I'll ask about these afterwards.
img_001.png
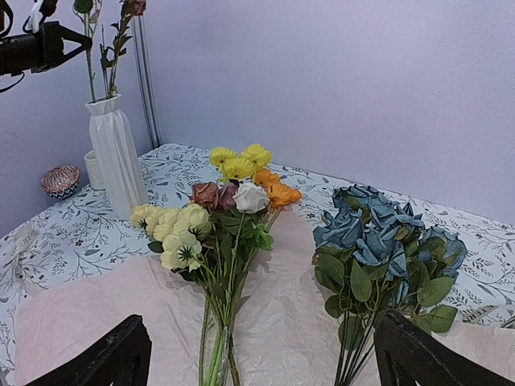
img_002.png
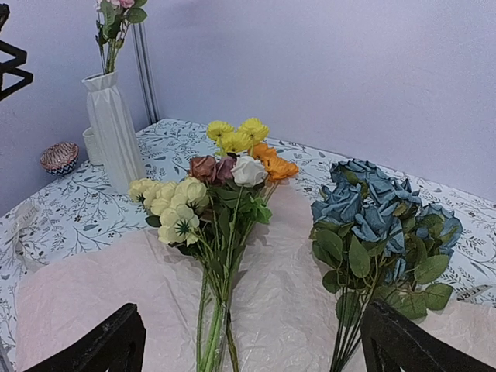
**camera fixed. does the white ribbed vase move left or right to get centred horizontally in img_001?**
Right

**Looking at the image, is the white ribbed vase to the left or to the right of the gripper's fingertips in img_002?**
Left

